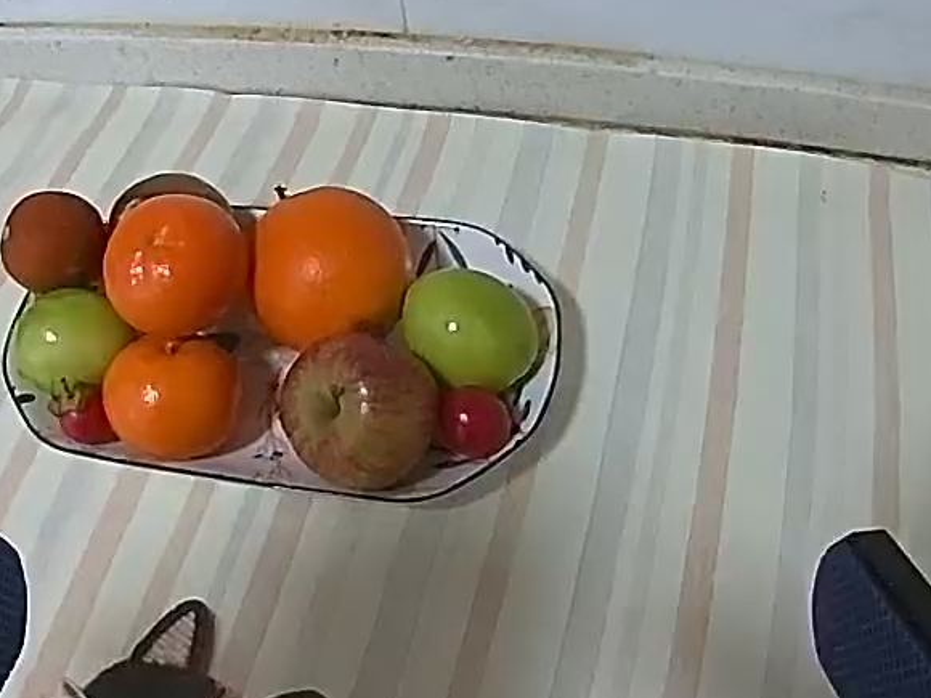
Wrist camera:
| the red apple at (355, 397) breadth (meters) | 0.064 |
